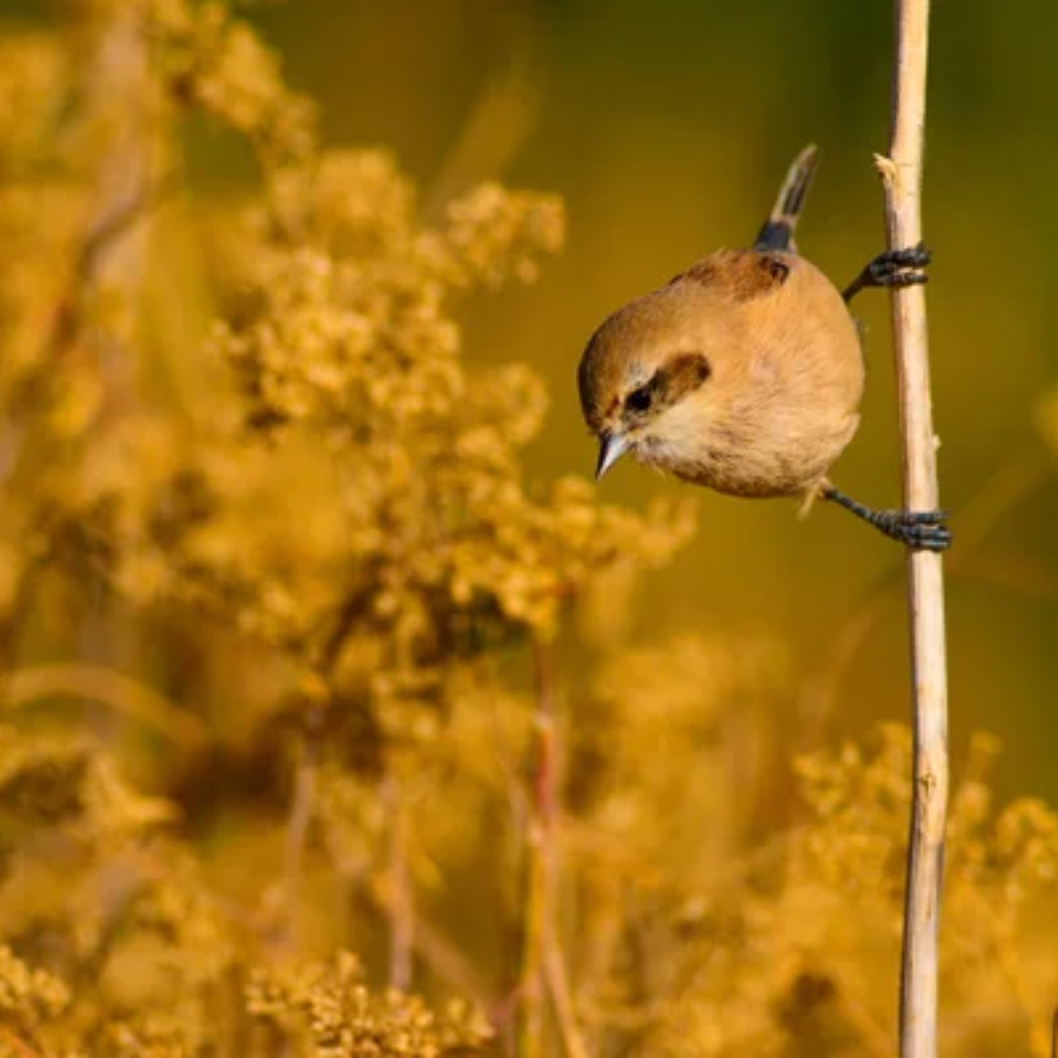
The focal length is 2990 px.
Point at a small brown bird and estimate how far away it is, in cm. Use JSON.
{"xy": [749, 374], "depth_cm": 52.2}
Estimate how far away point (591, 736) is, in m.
0.572
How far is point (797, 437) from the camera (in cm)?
50.6
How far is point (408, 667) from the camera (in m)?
0.508
